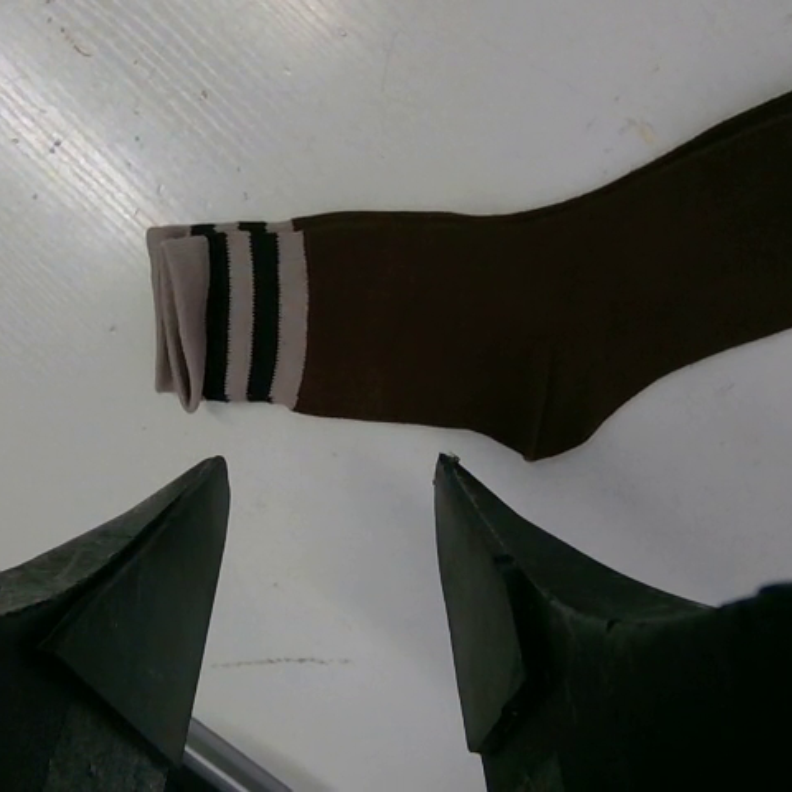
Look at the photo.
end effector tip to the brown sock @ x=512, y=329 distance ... 137 millimetres
